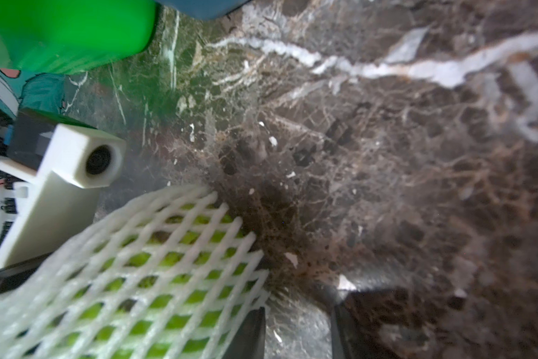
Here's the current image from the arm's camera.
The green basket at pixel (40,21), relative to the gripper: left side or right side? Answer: left
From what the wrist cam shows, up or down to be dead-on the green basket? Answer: up
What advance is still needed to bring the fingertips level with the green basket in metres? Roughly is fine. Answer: 0.11 m
